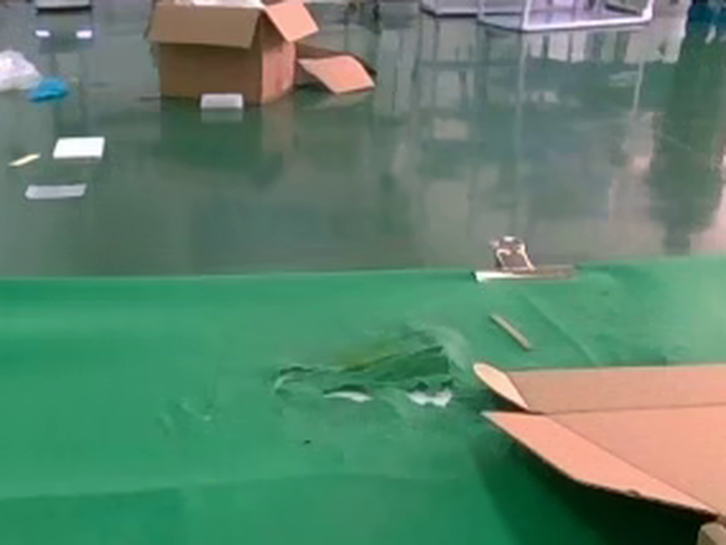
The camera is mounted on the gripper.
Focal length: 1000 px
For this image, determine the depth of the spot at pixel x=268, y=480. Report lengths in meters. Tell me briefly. Estimated at 0.52 m.
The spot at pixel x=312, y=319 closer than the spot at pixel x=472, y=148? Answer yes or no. yes
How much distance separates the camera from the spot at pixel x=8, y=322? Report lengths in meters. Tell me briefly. The depth is 0.69 m.
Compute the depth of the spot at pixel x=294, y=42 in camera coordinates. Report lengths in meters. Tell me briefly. 4.13 m or so.
